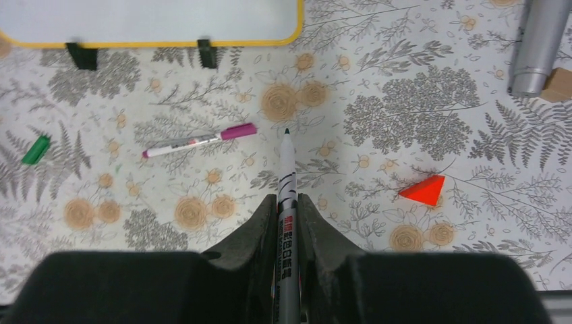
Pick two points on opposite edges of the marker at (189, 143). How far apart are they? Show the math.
Real size ≈ 14.1 cm
Endpoints: (142, 155), (255, 127)
Apparent size = √((255 − 142)² + (155 − 127)²) = 116 px
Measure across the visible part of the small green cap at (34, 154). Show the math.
Real size ≈ 4.0 cm
Endpoints: (27, 163), (47, 138)
Apparent size = √((47 − 27)² + (163 − 138)²) = 32 px
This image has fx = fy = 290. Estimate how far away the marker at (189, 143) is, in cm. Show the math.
Distance = focal length × real size ÷ apparent size = 290 × 14.1 ÷ 116 = 35.2 cm
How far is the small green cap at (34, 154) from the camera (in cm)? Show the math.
Distance = focal length × real size ÷ apparent size = 290 × 4.0 ÷ 32 = 36.2 cm
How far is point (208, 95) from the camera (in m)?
0.349
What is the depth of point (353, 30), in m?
0.334
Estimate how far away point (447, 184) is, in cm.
33.5
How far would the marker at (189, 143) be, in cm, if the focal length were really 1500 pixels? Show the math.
Distance = focal length × real size ÷ apparent size = 1500 × 14.1 ÷ 116 = 182.3 cm
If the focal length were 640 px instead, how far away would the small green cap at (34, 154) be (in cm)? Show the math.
Distance = focal length × real size ÷ apparent size = 640 × 4.0 ÷ 32 = 80.0 cm
